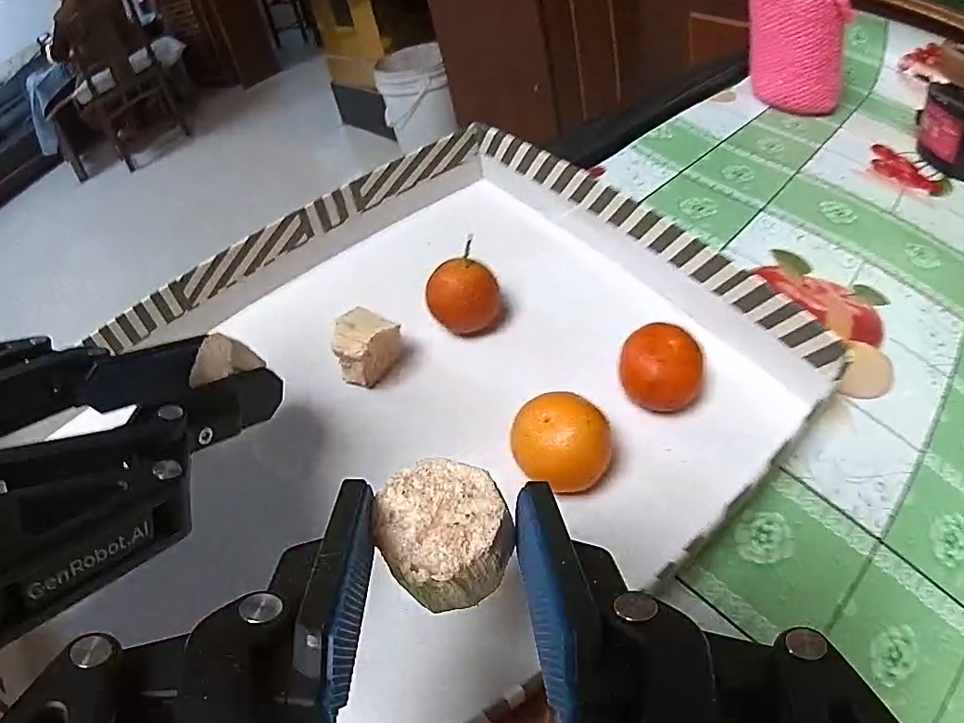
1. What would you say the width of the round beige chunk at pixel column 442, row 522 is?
Looks like 27 millimeters.
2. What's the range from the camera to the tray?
It's about 263 millimeters away.
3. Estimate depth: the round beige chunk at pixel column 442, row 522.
It's roughly 112 millimeters from the lens.
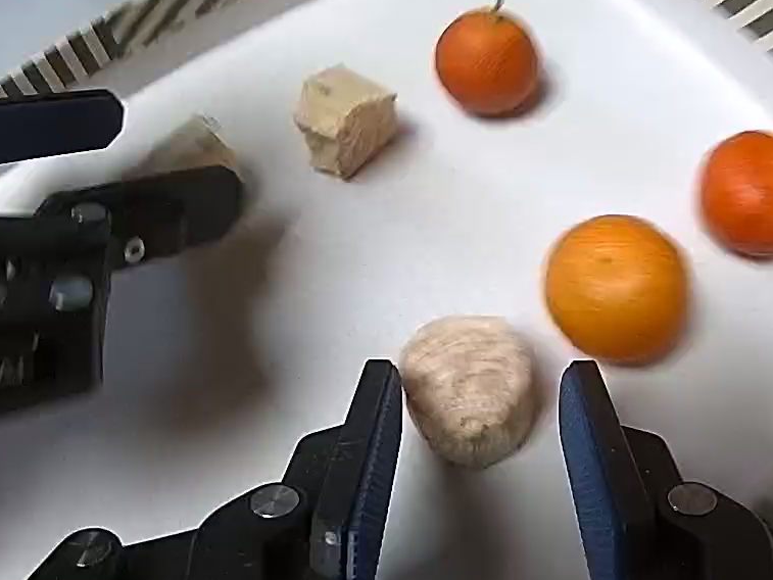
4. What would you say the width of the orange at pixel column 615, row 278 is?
Looks like 31 millimeters.
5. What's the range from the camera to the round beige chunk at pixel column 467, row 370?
It's about 128 millimeters away.
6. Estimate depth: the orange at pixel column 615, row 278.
It's roughly 128 millimeters from the lens.
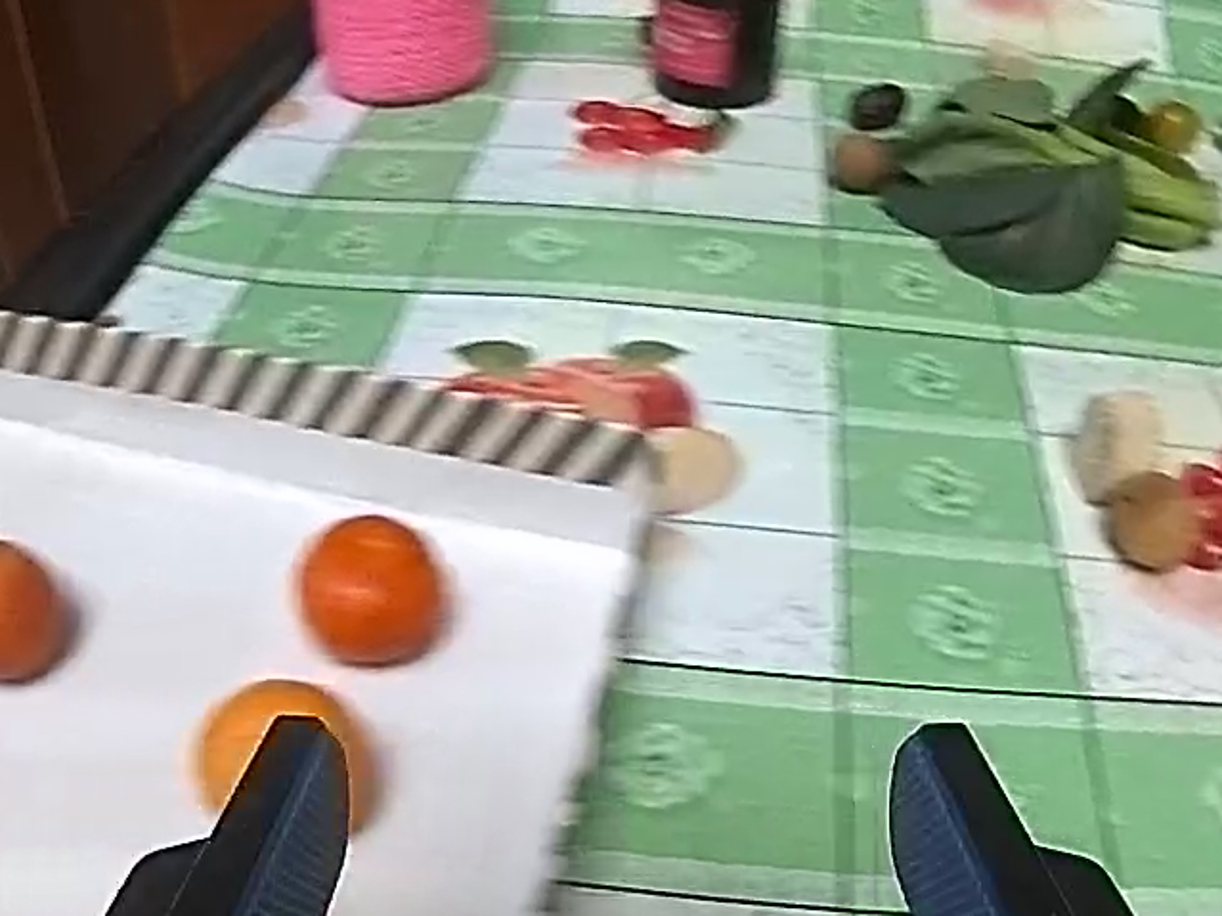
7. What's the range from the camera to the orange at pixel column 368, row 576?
It's about 243 millimeters away.
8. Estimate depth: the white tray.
It's roughly 245 millimeters from the lens.
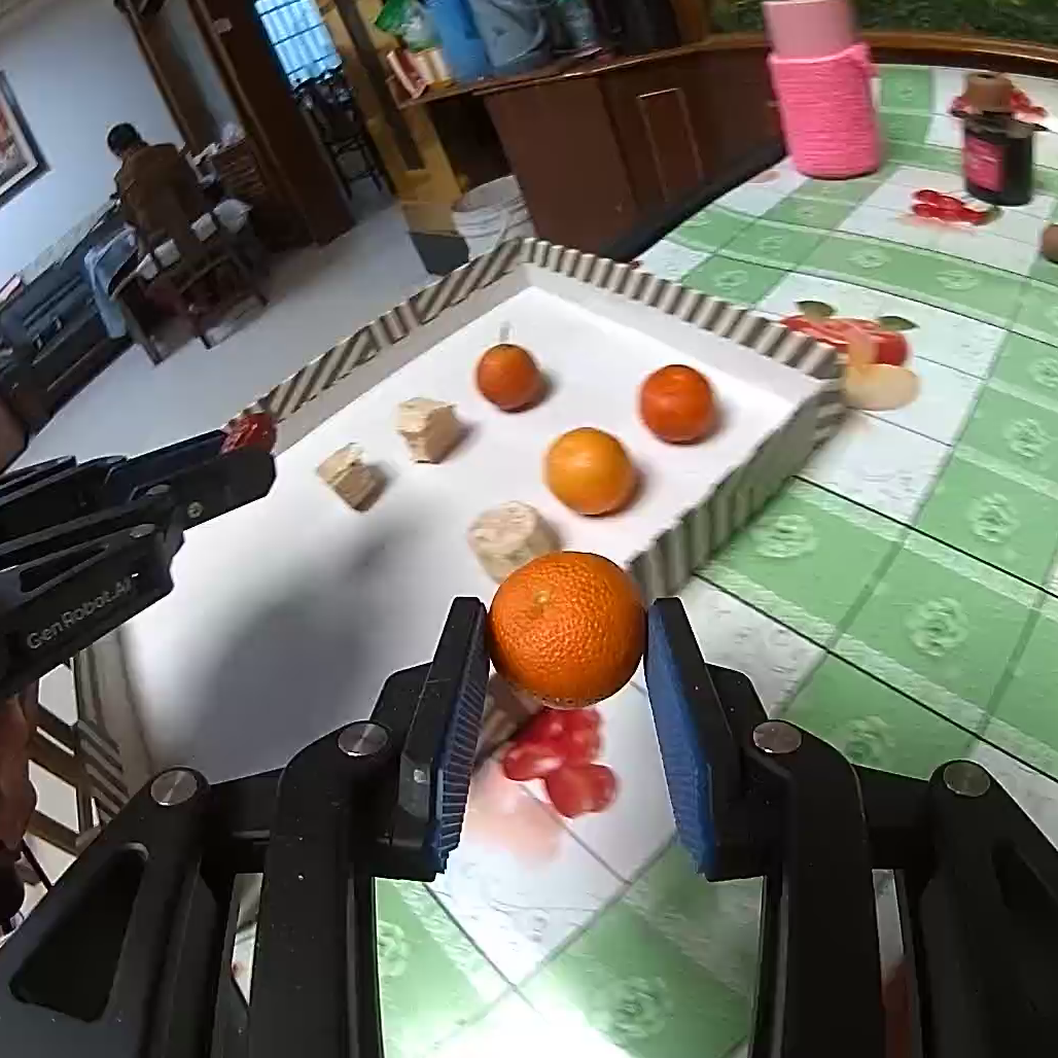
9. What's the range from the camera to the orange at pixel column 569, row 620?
It's about 109 millimeters away.
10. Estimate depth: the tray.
It's roughly 258 millimeters from the lens.
